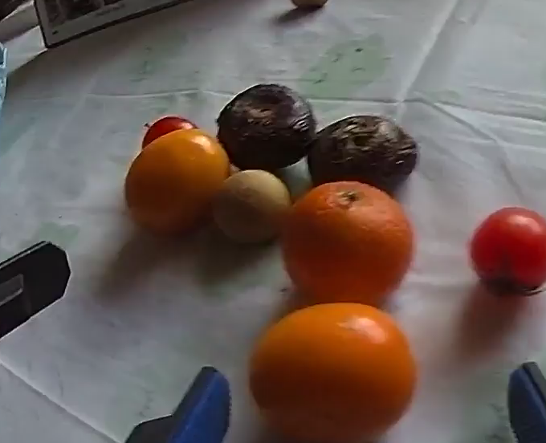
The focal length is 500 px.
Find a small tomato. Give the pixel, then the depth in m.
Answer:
(515, 248), 0.123 m

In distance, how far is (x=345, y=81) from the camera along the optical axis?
0.241m

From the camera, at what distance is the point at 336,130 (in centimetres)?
17.8

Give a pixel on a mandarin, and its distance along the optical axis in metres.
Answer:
[348,240], 0.132 metres

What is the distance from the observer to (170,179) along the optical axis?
182mm

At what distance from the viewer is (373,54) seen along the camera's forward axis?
251 mm

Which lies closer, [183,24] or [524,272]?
[524,272]

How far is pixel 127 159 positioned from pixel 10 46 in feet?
1.440

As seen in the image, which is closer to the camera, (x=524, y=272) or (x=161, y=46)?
(x=524, y=272)

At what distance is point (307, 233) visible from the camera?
0.137 metres

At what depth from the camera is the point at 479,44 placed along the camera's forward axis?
0.234 m

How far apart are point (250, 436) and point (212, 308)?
0.159 feet

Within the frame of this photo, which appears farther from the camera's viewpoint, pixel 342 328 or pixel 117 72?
pixel 117 72

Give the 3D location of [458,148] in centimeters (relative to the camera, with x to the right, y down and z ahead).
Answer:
(7.3, -3.0, 18.4)

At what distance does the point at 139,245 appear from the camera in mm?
200

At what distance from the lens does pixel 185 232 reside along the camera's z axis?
0.194 metres

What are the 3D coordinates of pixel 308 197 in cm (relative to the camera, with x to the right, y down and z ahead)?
(1.0, -0.7, 14.2)

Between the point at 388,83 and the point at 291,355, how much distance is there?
0.536ft

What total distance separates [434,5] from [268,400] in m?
0.264
